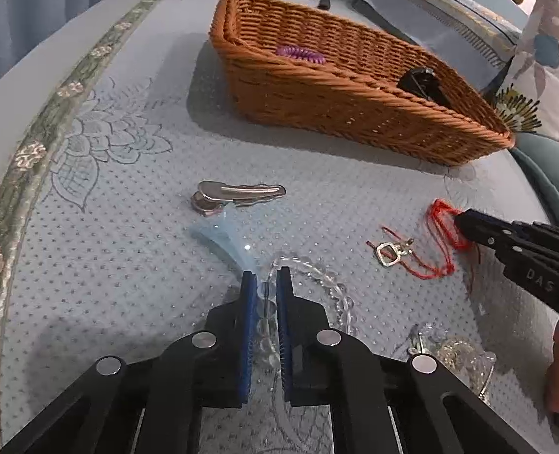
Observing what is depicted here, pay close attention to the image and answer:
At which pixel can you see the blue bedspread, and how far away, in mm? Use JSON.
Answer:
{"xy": [108, 263], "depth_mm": 130}

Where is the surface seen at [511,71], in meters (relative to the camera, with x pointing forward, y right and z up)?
(0.397, 0.443, 0.278)

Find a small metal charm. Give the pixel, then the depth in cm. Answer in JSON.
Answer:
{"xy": [391, 255], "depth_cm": 17.9}

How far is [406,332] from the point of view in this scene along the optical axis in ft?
0.50

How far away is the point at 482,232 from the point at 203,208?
0.19 m

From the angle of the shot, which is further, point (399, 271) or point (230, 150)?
point (230, 150)

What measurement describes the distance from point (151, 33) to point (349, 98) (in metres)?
0.27

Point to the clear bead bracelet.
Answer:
[321, 290]

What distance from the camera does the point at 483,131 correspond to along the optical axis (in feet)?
0.67

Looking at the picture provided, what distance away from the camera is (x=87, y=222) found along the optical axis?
139mm

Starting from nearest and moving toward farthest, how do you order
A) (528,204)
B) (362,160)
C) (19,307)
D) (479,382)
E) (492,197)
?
(19,307) → (479,382) → (362,160) → (492,197) → (528,204)

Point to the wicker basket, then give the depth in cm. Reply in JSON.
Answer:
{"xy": [348, 108], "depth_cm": 19.7}

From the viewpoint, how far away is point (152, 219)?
15.1cm

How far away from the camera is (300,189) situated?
0.630ft

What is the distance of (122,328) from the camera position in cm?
11.6

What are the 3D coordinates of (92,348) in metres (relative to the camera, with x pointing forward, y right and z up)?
(0.106, -0.079, -0.054)

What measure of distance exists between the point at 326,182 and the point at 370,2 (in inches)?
38.86

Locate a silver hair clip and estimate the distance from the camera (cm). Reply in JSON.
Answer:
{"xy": [238, 193], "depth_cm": 17.1}

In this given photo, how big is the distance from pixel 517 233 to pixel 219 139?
230mm

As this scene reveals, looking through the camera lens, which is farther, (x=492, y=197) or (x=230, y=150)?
(x=492, y=197)

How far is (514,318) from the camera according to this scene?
17.8 cm

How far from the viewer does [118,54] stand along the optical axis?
9.74 inches
